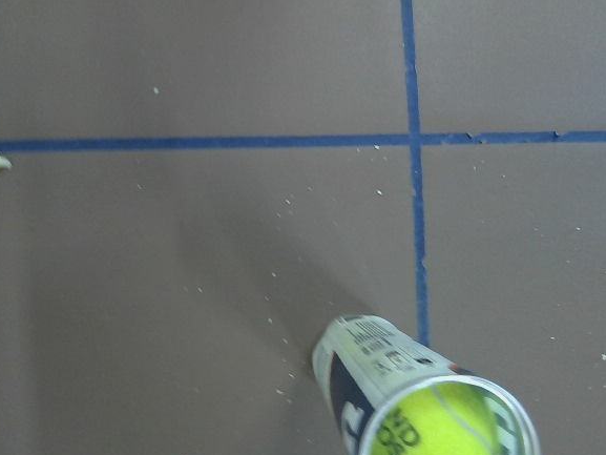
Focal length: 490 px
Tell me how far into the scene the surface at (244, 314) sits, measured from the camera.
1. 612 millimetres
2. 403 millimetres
2
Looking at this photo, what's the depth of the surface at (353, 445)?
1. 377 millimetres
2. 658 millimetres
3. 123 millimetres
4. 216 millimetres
4
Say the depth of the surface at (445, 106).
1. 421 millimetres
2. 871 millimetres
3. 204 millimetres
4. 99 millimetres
1
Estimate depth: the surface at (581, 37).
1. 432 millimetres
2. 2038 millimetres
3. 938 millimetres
1
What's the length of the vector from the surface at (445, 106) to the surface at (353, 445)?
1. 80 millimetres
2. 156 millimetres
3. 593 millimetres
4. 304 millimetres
4
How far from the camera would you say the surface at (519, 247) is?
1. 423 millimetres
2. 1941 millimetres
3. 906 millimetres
1
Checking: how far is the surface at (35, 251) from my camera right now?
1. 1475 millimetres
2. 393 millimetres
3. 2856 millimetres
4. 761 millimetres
2
